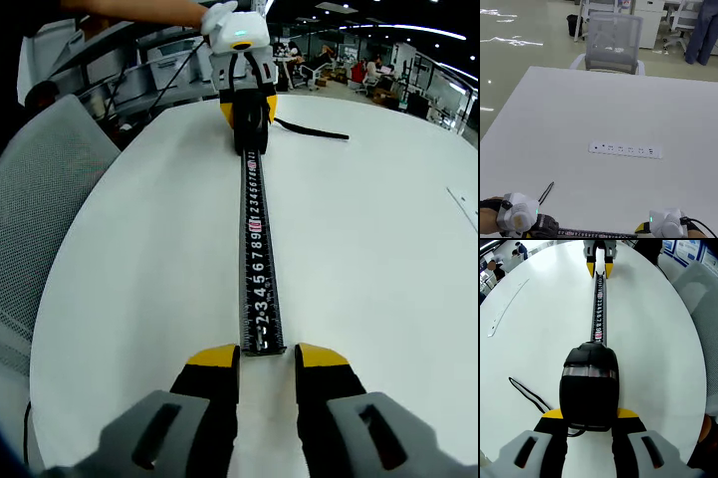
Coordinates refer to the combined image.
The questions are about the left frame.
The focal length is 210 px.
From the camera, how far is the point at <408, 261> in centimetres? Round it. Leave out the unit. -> 15
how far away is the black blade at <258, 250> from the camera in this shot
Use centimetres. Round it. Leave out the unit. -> 16
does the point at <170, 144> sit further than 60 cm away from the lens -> no
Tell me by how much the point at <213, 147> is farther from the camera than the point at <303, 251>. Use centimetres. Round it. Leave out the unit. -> 13
